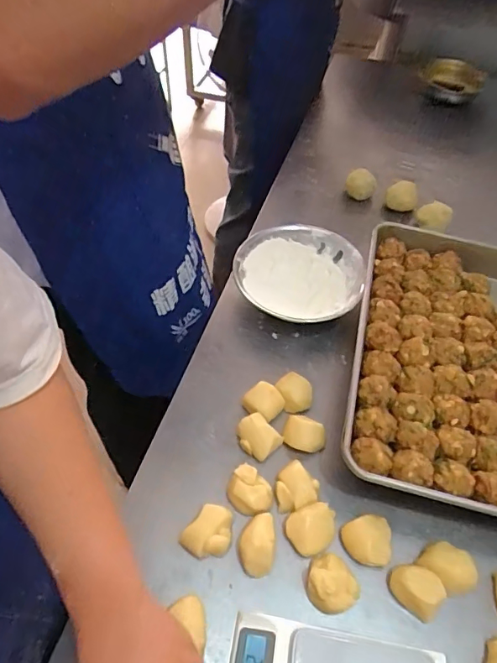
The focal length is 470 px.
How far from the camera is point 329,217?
2.974 feet

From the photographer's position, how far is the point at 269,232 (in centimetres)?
72.7

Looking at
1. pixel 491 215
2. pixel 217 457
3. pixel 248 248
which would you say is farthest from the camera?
pixel 491 215

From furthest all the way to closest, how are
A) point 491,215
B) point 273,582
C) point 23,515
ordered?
point 491,215 → point 273,582 → point 23,515

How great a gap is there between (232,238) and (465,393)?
95.6cm

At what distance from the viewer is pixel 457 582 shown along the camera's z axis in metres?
0.467

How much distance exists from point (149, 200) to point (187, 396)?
0.267 meters

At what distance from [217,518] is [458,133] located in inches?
40.28

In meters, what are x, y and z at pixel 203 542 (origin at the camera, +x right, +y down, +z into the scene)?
(-0.045, 0.213, 0.474)

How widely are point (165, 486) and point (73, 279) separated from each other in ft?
1.007

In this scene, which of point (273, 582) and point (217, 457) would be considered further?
point (217, 457)

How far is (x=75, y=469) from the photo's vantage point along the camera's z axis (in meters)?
0.363

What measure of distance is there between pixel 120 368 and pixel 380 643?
46.2cm

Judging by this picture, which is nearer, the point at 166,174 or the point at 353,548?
the point at 353,548

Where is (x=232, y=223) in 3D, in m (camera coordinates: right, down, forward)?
(-0.045, -0.310, 1.349)

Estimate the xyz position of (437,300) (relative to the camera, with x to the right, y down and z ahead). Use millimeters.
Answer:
(260, -42, 645)

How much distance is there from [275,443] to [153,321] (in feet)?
0.854

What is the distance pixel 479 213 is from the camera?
1108 millimetres

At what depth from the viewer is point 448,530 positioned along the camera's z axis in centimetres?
51.3

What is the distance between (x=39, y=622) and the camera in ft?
1.377

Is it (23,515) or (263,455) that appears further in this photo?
(263,455)

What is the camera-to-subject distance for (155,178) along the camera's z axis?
24.52 inches

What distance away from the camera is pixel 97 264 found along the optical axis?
2.093ft
